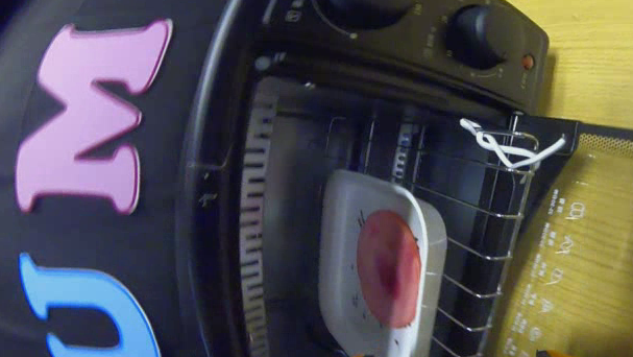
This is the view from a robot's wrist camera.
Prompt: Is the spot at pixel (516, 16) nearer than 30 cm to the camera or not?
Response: Yes

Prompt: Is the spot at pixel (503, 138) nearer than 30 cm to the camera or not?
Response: Yes

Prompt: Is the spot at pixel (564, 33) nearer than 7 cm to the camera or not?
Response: No

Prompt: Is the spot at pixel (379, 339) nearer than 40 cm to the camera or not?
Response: Yes

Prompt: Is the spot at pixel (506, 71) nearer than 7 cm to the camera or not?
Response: No

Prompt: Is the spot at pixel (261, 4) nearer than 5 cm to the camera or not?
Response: No

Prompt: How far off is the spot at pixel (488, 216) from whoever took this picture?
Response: Approximately 17.0 cm

